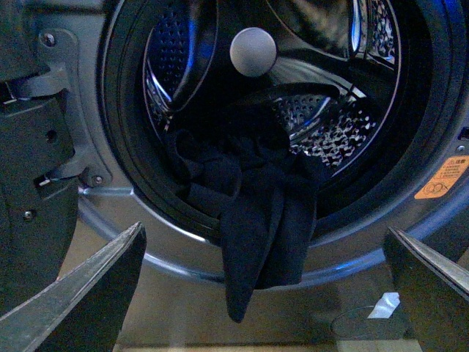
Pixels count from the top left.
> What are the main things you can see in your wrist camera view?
Laundry machine, dark cloth, orange label, gripper fingers
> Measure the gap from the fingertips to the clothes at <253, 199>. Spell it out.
Thirty-one centimetres.
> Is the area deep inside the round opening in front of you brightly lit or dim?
Mostly dim
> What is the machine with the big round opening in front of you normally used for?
It is normally used for washing or drying laundry.
